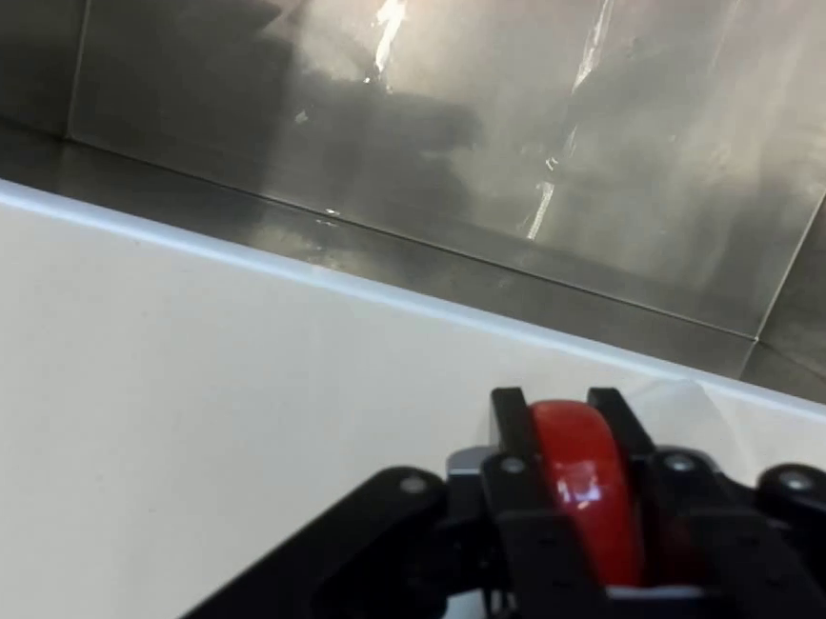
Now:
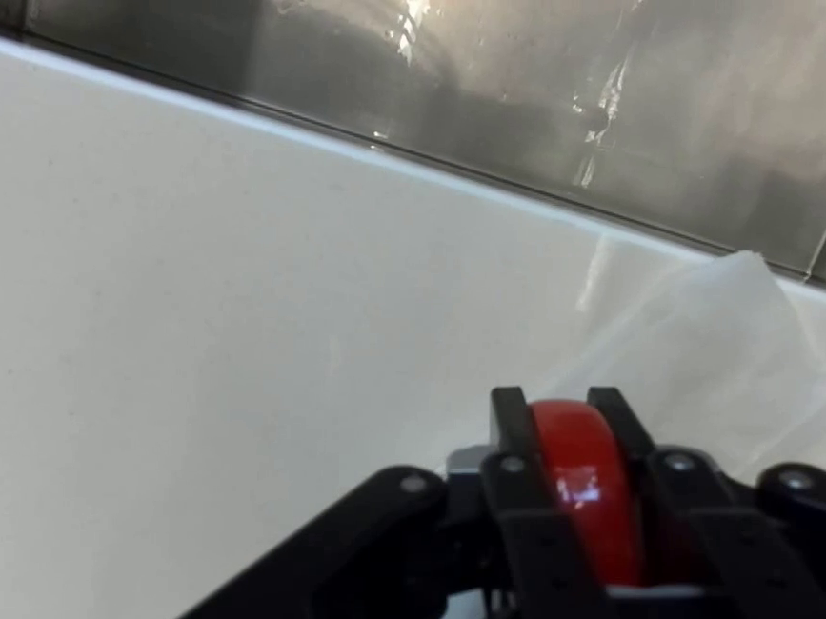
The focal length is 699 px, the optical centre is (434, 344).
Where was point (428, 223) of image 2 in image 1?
[445, 354]
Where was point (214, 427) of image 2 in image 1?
[265, 517]
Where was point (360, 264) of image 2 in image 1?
[390, 386]
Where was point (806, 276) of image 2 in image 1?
[754, 342]
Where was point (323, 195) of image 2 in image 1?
[361, 335]
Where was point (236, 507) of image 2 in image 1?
hidden
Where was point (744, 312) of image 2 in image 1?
[699, 419]
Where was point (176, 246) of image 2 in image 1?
[240, 376]
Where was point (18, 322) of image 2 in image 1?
[106, 439]
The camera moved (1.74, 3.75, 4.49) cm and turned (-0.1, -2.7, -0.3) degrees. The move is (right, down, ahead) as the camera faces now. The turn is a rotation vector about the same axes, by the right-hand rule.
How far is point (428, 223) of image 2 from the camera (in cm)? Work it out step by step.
In image 1: (445, 354)
Lens distortion: small
With the camera's turn undone = (445, 354) rotated by (0.1, 2.7, 0.3) degrees = (478, 353)
Disparity in y = 353 - 223 = 130 px
Pixels from centre = 353 - 344 = 9 px
Depth = (focal length × move down - pixels from centre × move ahead) / disparity = (699 × 3.75 - 9 × 4.49) / 130 = (2621.25 - 40.41) / 130 = 2580.84 / 130 = 19.9 cm
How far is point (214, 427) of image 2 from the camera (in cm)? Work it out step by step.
In image 1: (265, 517)
Lens distortion: small
With the camera's turn undone = (265, 517) rotated by (0.1, 2.7, 0.3) degrees = (299, 513)
Disparity in y = 513 - 427 = 86 px
Pixels from centre = 513 - 344 = 169 px
Depth = (focal length × move down - pixels from centre × move ahead) / disparity = (699 × 3.75 - 169 × 4.49) / 86 = (2621.25 - 758.81) / 86 = 1862.44 / 86 = 21.7 cm
